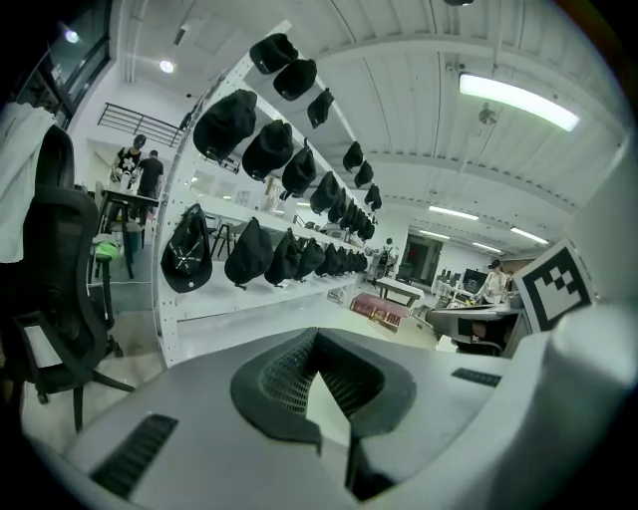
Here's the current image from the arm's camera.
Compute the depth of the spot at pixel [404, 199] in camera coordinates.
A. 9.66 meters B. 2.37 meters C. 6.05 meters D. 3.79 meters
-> D
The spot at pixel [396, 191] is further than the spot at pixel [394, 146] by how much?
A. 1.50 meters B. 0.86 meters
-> A
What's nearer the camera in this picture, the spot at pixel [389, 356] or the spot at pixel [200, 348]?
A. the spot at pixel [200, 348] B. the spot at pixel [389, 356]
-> B
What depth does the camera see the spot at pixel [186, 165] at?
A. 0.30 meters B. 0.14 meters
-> A
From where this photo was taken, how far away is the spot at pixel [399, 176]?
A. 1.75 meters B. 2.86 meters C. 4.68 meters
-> B
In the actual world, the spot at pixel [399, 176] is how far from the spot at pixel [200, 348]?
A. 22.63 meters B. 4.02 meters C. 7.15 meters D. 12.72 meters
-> B
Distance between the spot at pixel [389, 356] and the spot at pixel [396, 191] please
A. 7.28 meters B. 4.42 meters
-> B
